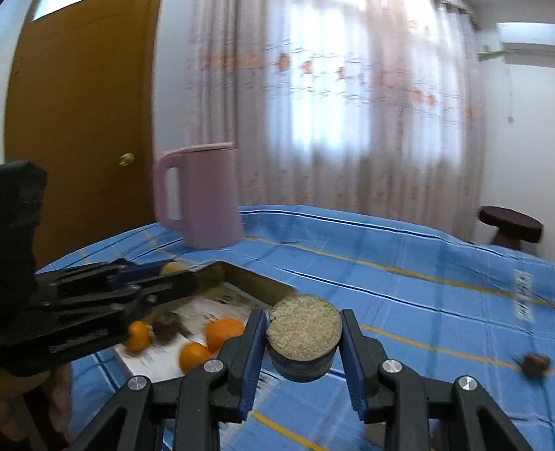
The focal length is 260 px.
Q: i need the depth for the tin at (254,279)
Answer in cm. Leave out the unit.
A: 33.2
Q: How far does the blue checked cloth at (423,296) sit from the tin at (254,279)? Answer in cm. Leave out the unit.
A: 24.1
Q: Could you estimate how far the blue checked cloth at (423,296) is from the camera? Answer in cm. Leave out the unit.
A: 31.8
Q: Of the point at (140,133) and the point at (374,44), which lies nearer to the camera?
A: point at (140,133)
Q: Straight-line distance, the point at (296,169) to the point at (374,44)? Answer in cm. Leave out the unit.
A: 92.6
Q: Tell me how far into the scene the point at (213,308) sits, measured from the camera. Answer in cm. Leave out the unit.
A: 32.7
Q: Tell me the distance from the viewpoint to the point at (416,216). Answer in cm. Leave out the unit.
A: 165.6
